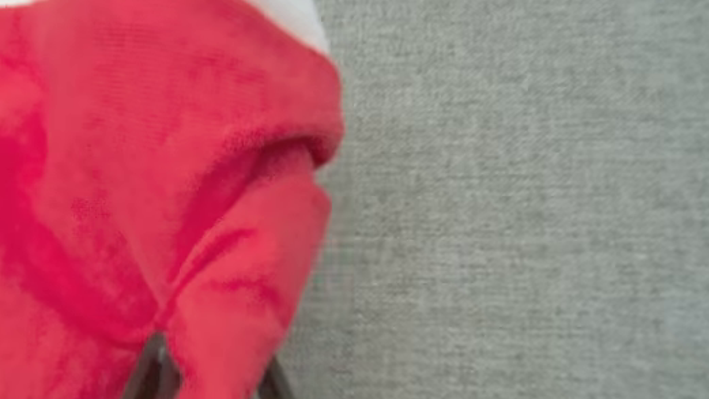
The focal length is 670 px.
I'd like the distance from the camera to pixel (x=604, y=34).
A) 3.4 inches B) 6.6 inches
B
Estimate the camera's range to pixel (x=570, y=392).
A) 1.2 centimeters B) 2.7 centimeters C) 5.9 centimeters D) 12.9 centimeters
D
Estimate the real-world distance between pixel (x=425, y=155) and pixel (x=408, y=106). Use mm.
13 millimeters
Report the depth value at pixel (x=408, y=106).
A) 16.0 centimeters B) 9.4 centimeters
A
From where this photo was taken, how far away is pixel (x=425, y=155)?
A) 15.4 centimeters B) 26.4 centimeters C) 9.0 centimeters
A
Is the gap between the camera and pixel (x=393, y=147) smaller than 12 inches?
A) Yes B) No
A
